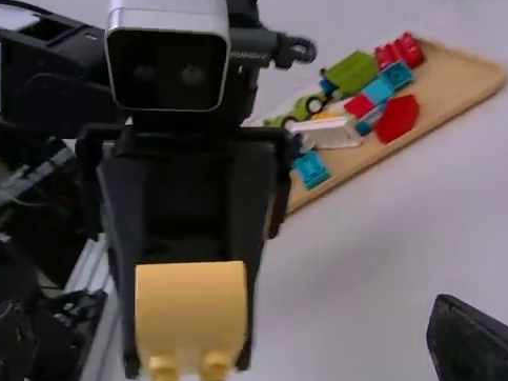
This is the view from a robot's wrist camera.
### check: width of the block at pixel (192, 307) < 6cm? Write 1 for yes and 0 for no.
1

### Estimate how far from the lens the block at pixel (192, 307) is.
Maybe 11.7cm.

